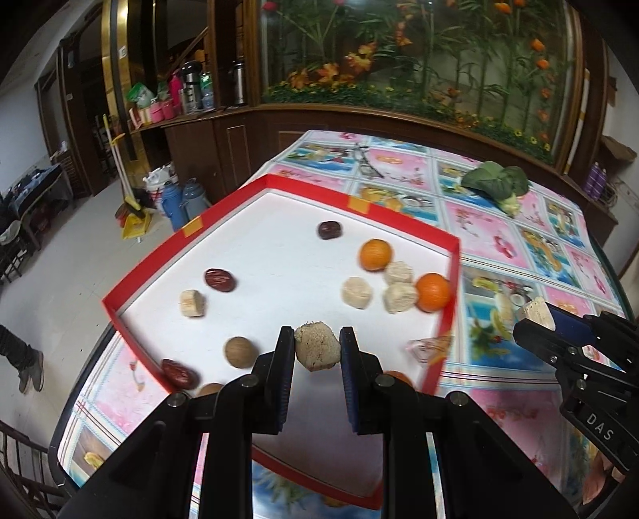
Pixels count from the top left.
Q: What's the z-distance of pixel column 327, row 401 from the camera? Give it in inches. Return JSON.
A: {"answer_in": 5.7}
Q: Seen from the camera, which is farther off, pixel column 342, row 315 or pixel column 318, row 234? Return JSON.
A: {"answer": "pixel column 318, row 234"}
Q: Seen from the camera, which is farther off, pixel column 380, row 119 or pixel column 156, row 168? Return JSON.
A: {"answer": "pixel column 156, row 168"}
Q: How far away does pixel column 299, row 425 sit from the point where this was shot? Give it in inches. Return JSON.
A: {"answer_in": 5.2}
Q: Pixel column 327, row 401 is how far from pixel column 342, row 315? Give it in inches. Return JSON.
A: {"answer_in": 2.7}
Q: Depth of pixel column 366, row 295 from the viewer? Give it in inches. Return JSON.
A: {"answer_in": 7.5}
